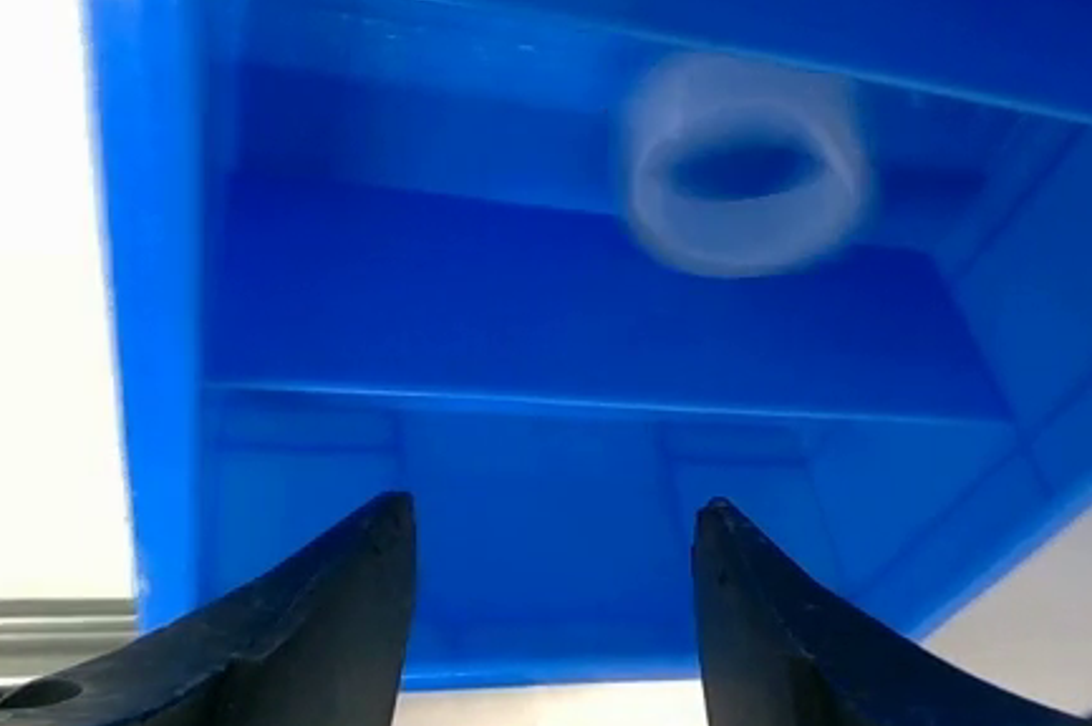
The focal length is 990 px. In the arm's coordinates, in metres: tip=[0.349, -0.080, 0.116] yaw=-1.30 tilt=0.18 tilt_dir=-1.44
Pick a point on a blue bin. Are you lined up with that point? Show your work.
Blue bin: at (379, 18)
Going straight down, the gripper lands at: (482, 121)
Gap right in the picture ≈ -0.017 m
Gap up in the picture ≈ 0.025 m
Picture right, in the arm's axes = (cos(yaw), sin(yaw)) = (cos(-1.30), sin(-1.30)) = (0.267, -0.964)
Picture up, in the arm's axes = (-sin(yaw), cos(yaw)) = (0.964, 0.267)
Move = gap right × picture right + gap up × picture up = -0.017 × (0.267, -0.964) + 0.025 × (0.964, 0.267) = (0.020, 0.023) m
Goal = tip + move = (0.349, -0.080) + (0.020, 0.023) = (0.369, -0.057) m
Distance to move = √(0.020² + 0.023²) = 0.030 m
Lined up (within 0.02 m)? 0.030 ≥ 0.02, so no
